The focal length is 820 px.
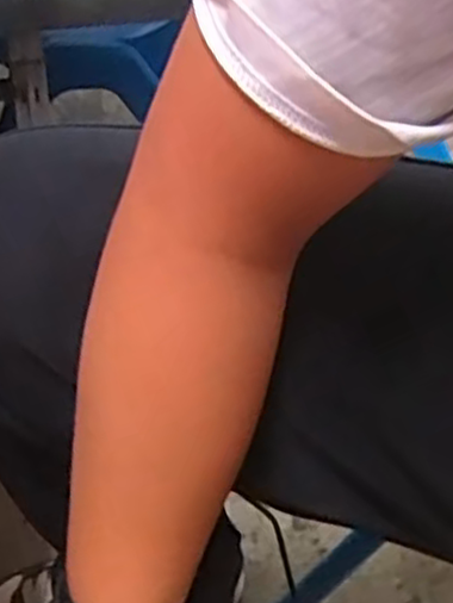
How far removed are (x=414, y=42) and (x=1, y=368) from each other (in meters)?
0.244

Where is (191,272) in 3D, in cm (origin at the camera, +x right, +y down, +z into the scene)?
(-1.3, -1.1, 30.4)

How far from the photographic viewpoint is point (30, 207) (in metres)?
0.385

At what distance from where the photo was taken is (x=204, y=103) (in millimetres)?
279

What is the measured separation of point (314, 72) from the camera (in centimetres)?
25.3

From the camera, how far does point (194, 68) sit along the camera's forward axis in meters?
0.284

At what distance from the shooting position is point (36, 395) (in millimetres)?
401

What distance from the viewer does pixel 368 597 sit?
0.844m

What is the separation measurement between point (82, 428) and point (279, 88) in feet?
0.531

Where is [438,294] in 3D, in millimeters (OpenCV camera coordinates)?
(103, -3, 418)

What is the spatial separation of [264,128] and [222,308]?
7.4 cm

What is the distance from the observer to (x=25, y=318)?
14.75 inches

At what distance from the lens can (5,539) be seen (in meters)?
0.853

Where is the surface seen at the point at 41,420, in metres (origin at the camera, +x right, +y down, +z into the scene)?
(-0.096, 0.061, 0.414)

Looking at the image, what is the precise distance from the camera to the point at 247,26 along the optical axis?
0.837 ft

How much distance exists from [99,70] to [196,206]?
64.4 cm

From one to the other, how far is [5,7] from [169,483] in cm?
37.7
